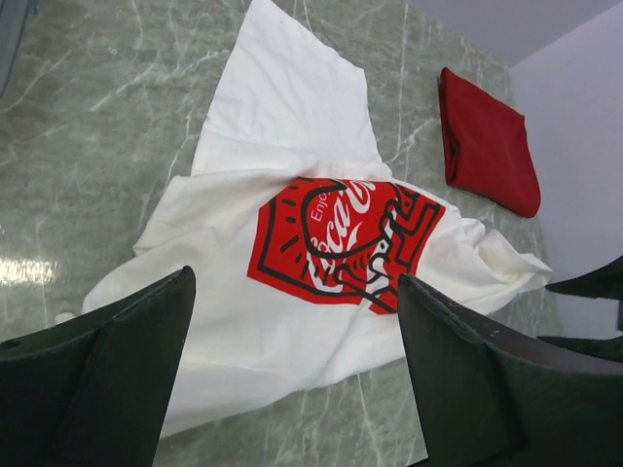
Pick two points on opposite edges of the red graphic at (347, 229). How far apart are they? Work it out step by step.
Real size ≈ 14.2 cm
Opposite edges: (334, 303), (357, 181)
Apparent size = sqrt((357 - 334)^2 + (303 - 181)^2) = 124 px
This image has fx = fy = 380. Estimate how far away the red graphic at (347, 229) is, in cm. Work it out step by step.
Depth = focal length * real size / apparent size = 380 * 14.2 / 124 = 43.5 cm
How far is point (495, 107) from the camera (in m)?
0.694
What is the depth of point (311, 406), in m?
0.384
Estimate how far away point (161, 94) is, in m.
0.367
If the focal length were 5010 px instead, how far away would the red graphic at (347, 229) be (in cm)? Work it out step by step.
Depth = focal length * real size / apparent size = 5010 * 14.2 / 124 = 573.7 cm
